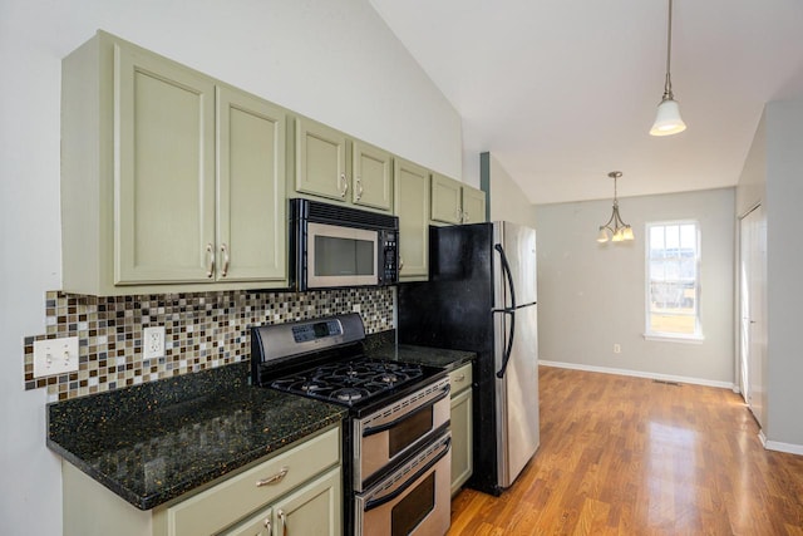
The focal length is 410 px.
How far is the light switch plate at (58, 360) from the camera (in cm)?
135.7
